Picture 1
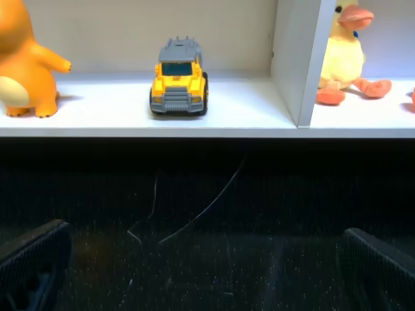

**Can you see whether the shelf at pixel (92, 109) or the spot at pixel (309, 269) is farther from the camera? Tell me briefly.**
The shelf at pixel (92, 109), by depth.

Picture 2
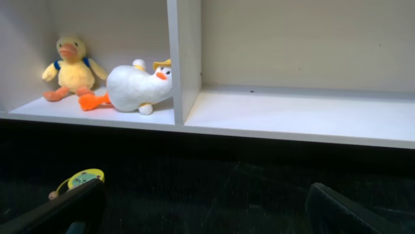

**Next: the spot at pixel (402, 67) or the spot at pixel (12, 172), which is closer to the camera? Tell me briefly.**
the spot at pixel (12, 172)

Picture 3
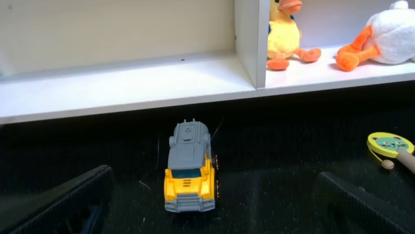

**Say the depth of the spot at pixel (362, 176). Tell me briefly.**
Roughly 10.5in from the viewpoint.

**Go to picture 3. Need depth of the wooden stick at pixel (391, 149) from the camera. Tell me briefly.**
Maybe 10.9in.

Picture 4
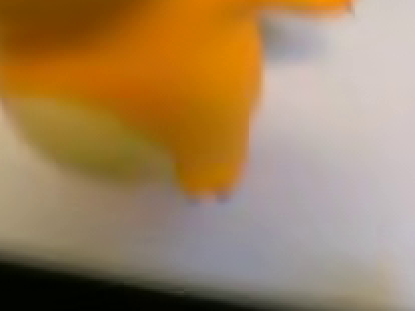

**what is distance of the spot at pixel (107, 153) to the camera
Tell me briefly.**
Approximately 5.8in.

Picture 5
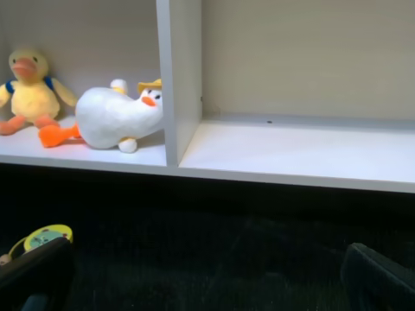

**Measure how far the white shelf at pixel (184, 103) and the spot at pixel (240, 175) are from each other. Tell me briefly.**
Just about 4.4in.

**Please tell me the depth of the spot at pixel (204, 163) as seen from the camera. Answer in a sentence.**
The depth is 13.1in.

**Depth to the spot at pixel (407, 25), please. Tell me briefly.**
Around 15.8in.

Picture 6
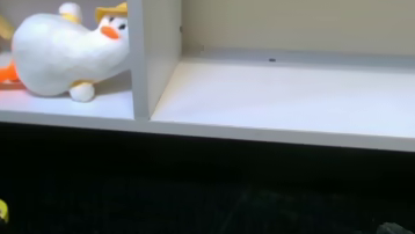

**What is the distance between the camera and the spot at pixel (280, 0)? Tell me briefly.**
Somewhere near 17.9in.

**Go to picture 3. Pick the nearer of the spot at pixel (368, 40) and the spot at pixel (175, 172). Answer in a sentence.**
It's the spot at pixel (175, 172).

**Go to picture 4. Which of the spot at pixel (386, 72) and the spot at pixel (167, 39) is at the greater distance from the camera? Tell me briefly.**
The spot at pixel (386, 72).

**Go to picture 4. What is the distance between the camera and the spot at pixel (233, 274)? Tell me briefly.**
Around 6.6in.

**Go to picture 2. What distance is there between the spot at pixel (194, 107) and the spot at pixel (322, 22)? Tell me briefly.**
Estimated: 11.7in.

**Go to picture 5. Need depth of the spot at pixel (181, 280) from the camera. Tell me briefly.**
Roughly 11.4in.

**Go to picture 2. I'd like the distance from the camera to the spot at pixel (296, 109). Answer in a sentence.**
It's roughly 14.8in from the lens.

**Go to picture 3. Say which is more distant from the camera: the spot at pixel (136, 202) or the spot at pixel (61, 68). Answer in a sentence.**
The more distant is the spot at pixel (61, 68).

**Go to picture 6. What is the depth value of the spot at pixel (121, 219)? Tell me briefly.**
Somewhere near 13.5in.

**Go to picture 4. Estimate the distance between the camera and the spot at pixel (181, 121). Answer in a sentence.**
The spot at pixel (181, 121) sits about 5.5in away.

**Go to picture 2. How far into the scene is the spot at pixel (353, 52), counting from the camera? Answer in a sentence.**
The depth is 16.8in.

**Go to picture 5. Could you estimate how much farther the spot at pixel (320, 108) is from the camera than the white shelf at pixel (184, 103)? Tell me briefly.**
About 4.9in further away.

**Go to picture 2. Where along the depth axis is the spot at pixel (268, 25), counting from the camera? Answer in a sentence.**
I'd say 16.6in.

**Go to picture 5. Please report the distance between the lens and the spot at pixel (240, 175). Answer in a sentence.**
I'd estimate 12.5in.

